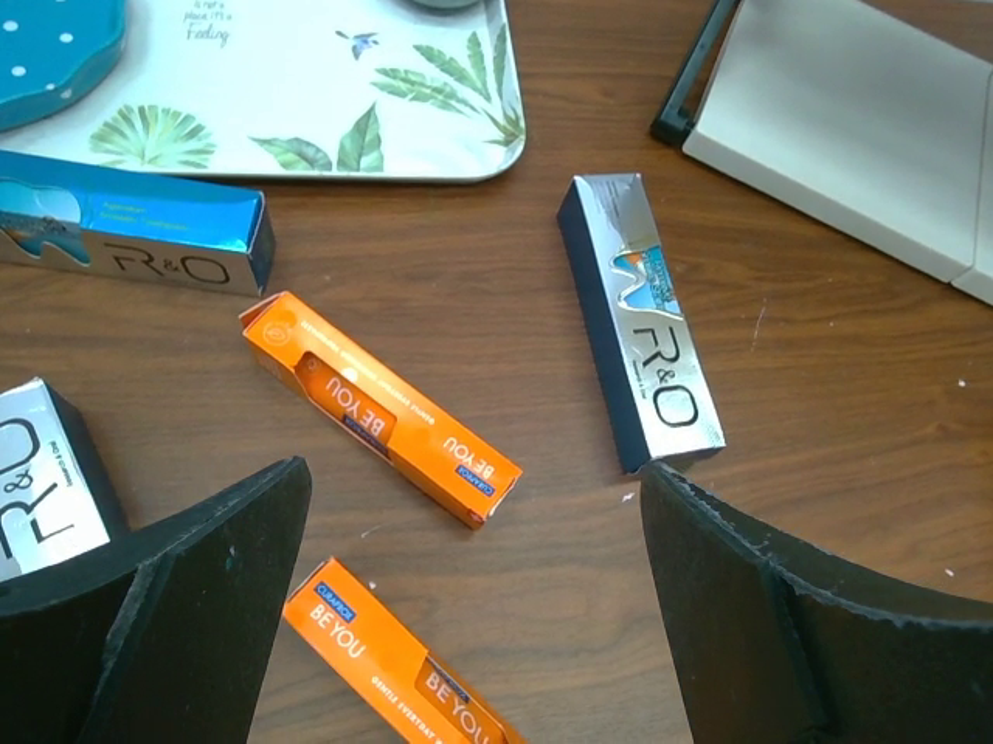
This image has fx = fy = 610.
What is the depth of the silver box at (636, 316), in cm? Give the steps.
Physical size ≈ 5.7 cm
Edges: (587, 331), (678, 305)
Size in pixels = √((678 - 587)² + (331 - 305)²) = 95 px
Distance = focal length × physical size / size in pixels = 610 × 5.7 / 95 = 36.6 cm
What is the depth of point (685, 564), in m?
0.114
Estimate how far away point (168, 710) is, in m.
0.084
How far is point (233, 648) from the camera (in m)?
0.105
